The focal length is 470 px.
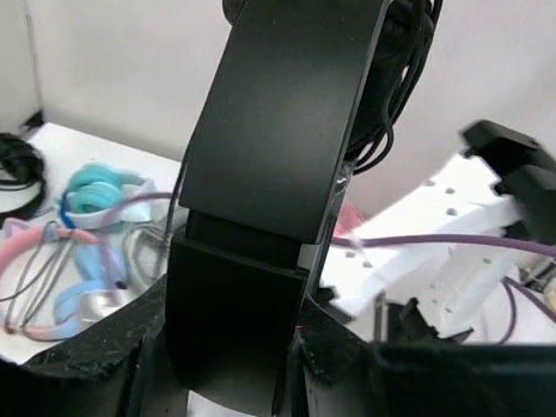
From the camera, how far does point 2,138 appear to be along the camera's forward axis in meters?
0.766

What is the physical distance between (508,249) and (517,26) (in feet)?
1.166

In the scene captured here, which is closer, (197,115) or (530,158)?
(530,158)

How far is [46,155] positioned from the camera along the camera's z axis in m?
0.857

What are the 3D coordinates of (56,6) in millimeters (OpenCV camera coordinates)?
(-376, -344, 782)

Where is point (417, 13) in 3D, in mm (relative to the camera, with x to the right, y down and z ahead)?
(36, -50, 122)

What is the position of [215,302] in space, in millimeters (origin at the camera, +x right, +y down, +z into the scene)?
(-12, 18, 88)

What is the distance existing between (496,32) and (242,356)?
71.4cm

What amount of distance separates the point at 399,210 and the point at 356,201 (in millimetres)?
502

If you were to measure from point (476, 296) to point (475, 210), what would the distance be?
7.56 inches

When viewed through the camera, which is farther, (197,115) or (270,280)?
(197,115)

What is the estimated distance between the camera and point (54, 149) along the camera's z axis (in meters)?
0.873

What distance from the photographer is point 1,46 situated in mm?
763

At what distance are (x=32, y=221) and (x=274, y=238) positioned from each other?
771mm

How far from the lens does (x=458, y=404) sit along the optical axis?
32 millimetres

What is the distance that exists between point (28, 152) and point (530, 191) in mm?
735

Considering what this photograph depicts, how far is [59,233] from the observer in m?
0.701

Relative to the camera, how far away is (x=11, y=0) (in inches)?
29.45

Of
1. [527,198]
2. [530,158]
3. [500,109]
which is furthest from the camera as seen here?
[500,109]

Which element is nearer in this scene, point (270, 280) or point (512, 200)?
point (270, 280)

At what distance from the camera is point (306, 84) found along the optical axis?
81 mm

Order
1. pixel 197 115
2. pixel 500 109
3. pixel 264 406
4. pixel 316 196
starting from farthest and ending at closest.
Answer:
1. pixel 197 115
2. pixel 500 109
3. pixel 316 196
4. pixel 264 406

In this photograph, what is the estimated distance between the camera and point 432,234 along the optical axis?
41.3 centimetres
